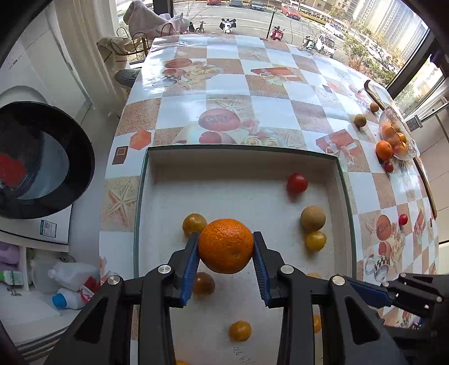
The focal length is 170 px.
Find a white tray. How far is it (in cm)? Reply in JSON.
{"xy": [239, 183], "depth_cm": 18.1}
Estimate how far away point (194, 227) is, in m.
0.146
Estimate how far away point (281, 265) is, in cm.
8.2
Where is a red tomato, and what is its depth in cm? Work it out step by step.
Position in the image: (297, 184)
Edge pixels: (295, 193), (299, 173)
Apparent size = √((299 − 295)² + (193 − 173)²) = 20 px
Physical size ≈ 2.1 cm
Depth = focal length × physical size ÷ apparent size = 170 × 2.1 ÷ 20 = 17.9 cm
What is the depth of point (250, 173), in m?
0.186
